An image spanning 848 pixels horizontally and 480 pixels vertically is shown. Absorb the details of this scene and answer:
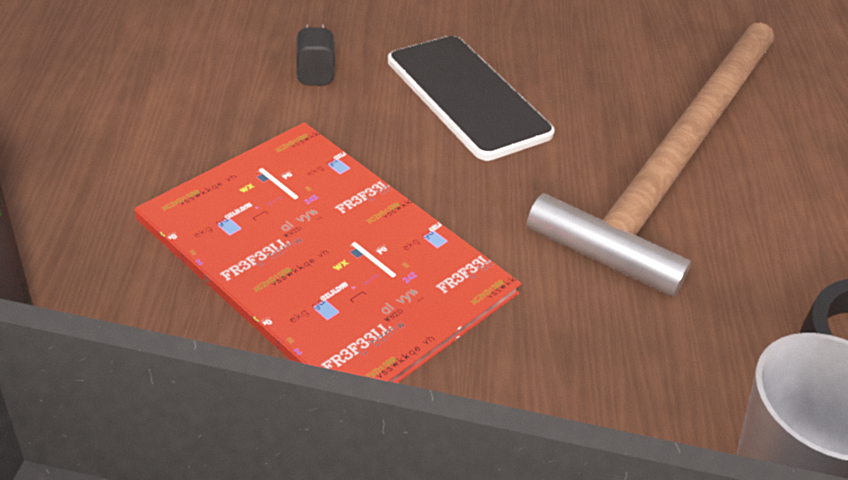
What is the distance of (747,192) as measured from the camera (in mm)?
766

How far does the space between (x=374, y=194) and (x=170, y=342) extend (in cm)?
27.3

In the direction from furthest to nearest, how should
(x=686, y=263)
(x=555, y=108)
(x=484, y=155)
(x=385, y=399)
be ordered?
(x=555, y=108), (x=484, y=155), (x=686, y=263), (x=385, y=399)

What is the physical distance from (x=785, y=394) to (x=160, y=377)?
0.347 m

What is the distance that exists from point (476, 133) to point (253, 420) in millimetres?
360

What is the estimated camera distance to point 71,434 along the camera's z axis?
51.9cm

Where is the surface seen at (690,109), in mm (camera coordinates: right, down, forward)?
(208, -102, 796)

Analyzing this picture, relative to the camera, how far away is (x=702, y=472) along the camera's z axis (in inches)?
17.29

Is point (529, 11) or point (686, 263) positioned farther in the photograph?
point (529, 11)

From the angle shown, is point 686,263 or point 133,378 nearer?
point 133,378

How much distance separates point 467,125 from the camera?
2.561ft

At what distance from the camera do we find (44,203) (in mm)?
691

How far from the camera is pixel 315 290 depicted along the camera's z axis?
643 mm

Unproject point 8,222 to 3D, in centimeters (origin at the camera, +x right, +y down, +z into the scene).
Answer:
(-21.8, -0.9, 53.5)

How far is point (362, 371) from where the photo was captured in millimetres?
600

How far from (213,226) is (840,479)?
412 millimetres

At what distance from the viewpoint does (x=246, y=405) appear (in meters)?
0.471
